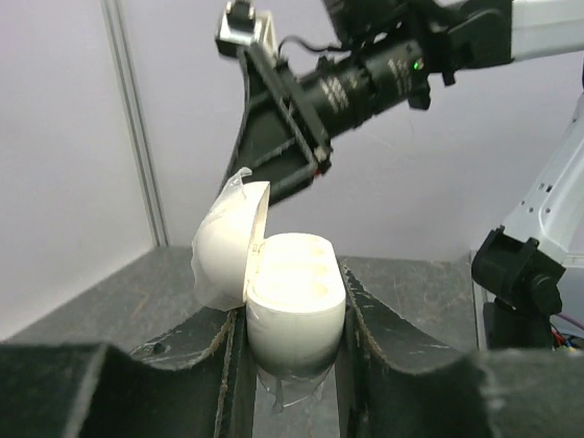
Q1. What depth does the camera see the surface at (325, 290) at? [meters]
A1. 0.10 m

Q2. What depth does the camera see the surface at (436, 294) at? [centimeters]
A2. 66 cm

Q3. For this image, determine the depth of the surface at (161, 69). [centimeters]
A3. 89 cm

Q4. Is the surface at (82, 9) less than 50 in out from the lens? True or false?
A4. true

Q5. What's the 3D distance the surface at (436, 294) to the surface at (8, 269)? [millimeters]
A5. 717 mm

